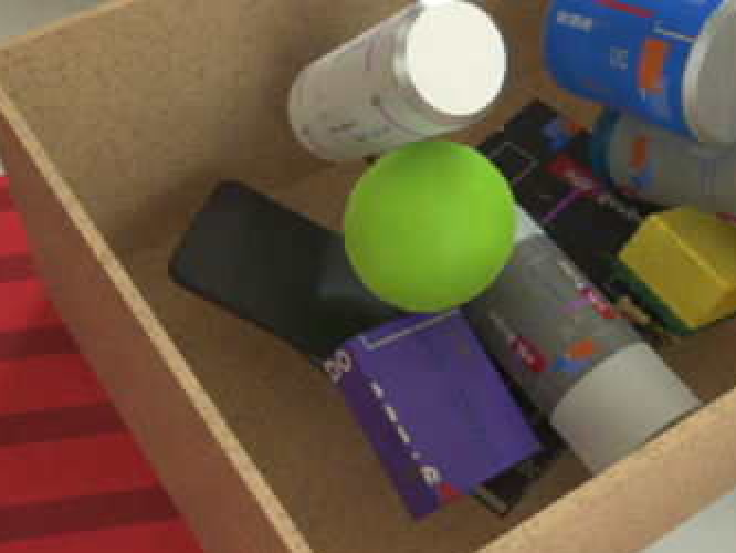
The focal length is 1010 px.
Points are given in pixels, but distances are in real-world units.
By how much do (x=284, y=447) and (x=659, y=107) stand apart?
0.25 meters

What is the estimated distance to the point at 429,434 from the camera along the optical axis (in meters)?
0.46

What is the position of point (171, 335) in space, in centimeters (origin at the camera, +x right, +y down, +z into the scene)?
(-10.8, 3.2, 55.5)

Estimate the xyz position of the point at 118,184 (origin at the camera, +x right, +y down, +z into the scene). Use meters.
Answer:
(-0.132, -0.048, 0.537)

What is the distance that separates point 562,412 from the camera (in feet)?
1.57

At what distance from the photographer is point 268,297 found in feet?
1.67

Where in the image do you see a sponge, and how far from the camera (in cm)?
[699,268], 50.4 cm

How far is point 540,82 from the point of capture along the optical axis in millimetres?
696

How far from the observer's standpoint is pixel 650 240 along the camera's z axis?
0.52m

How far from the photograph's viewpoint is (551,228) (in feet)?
1.96

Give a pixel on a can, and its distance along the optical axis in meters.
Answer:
(401, 80), 0.411 meters

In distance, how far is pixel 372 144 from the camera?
477 mm

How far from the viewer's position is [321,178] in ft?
2.07
